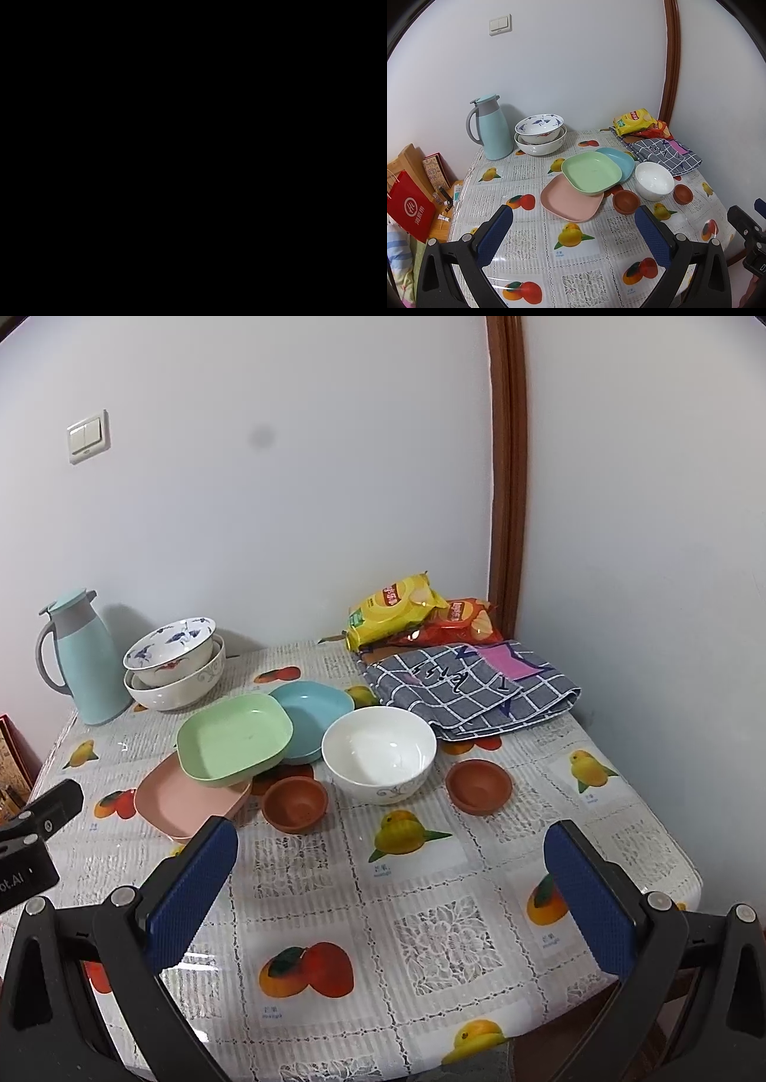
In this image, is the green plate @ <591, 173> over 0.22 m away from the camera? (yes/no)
Yes.

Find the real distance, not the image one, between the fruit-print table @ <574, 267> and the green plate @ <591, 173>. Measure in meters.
0.250 m.

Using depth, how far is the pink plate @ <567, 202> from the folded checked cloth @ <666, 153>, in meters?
0.416 m.

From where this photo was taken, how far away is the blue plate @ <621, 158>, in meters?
0.475 m.

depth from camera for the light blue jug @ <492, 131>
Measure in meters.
0.439 m.

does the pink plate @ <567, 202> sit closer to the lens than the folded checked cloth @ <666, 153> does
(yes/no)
Yes.

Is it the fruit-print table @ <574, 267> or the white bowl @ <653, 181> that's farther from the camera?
The white bowl.

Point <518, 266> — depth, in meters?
0.232 m.

